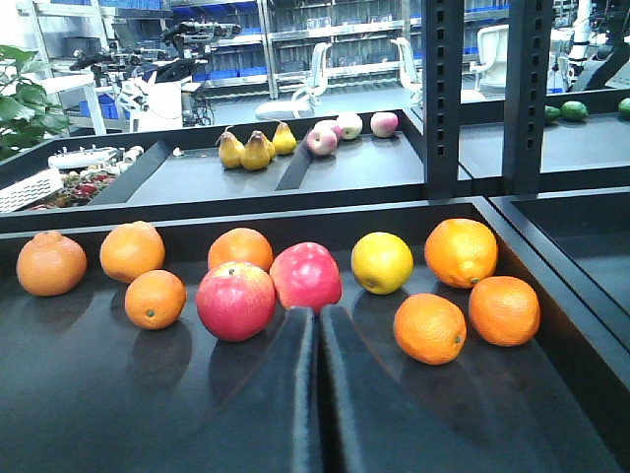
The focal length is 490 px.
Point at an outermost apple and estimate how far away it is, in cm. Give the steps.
Location: (234, 300)
Opposite edges: (196, 302), (275, 302)
Size in the image = 275 − 196 = 79 px
True size ≈ 9.5 cm
Distance from the camera = focal length × true size ÷ size in the image = 490 × 9.5 ÷ 79 = 58.9 cm
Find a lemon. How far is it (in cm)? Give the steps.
Location: (381, 260)
Opposite edges: (359, 240), (403, 284)
Size in the image = √((403 − 359)² + (284 − 240)²) = 62 px
True size ≈ 8.3 cm
Distance from the camera = focal length × true size ÷ size in the image = 490 × 8.3 ÷ 62 = 65.6 cm
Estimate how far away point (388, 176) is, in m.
1.15
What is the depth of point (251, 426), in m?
0.07
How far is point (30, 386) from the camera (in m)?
0.56
